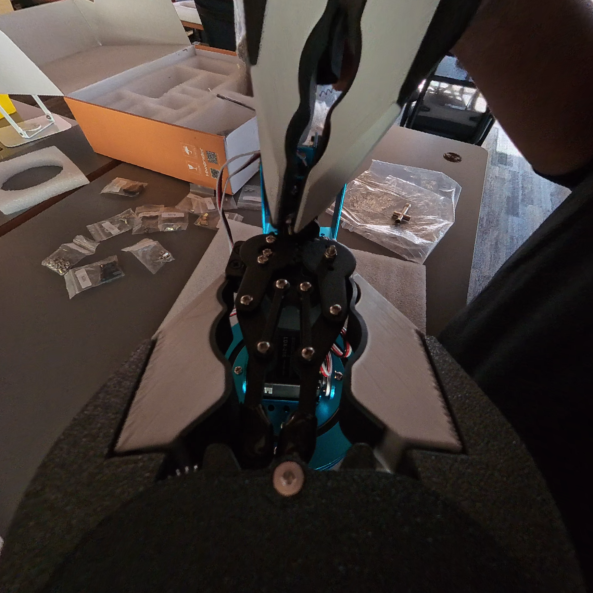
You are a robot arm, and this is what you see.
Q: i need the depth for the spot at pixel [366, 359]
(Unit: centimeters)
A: around 8.3 cm
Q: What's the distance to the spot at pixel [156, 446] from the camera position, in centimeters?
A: around 6.0 cm
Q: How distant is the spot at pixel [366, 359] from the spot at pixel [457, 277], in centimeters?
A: around 34.0 cm
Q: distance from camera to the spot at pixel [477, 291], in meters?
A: around 1.736 m
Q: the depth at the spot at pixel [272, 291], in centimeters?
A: around 11.9 cm
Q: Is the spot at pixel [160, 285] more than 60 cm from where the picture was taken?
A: nope
